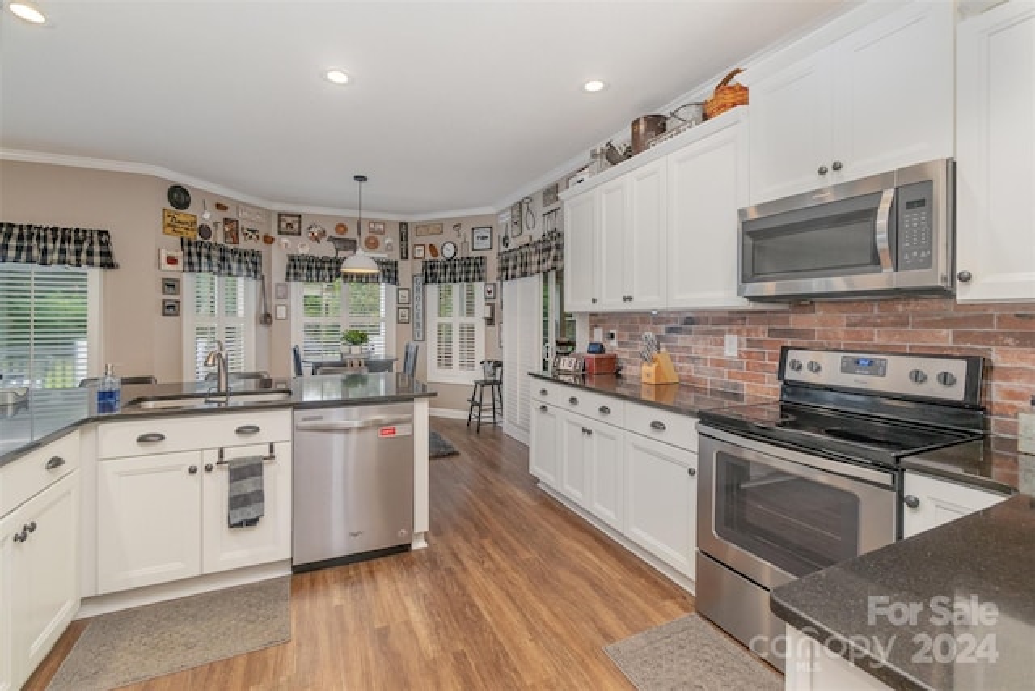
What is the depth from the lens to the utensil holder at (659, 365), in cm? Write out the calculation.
Edge pixels: (640, 374), (677, 374)
Actual size parallel to the image plane ~ 23.2 cm
Apparent size = 677 - 640 = 37 px
Focal length ~ 480 px
Depth = focal length * actual size / apparent size = 480 * 23.2 / 37 = 301.0 cm
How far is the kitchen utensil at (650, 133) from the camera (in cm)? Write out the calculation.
Edge pixels: (632, 150), (667, 117)
Actual size parallel to the image plane ~ 30.0 cm
Apparent size = sqrt((667 - 632)**2 + (150 - 117)**2) = 48 px
Depth = focal length * actual size / apparent size = 480 * 30.0 / 48 = 300.0 cm
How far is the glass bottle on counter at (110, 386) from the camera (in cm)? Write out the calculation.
Edge pixels: (108, 364), (107, 413)
Actual size parallel to the image plane ~ 22.8 cm
Apparent size = sqrt((108 - 107)**2 + (413 - 364)**2) = 49 px
Depth = focal length * actual size / apparent size = 480 * 22.8 / 49 = 223.3 cm
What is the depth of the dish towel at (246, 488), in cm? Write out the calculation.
Edge pixels: (246, 457), (246, 527)
Actual size parallel to the image plane ~ 34.0 cm
Apparent size = 527 - 457 = 70 px
Depth = focal length * actual size / apparent size = 480 * 34.0 / 70 = 233.1 cm
